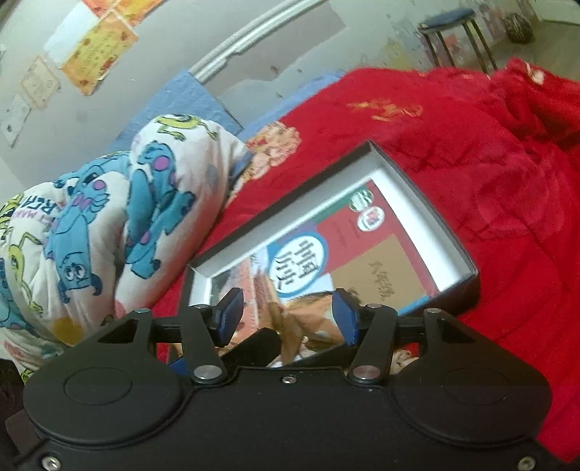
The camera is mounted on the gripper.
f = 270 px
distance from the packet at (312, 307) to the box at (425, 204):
0.125 meters
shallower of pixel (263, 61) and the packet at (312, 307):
The packet at (312, 307)
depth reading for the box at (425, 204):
0.204 meters
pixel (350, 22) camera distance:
1.009 meters
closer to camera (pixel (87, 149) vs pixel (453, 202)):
Pixel (453, 202)
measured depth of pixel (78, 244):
0.433 meters
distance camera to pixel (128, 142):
1.069 meters
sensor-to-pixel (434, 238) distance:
0.206 meters
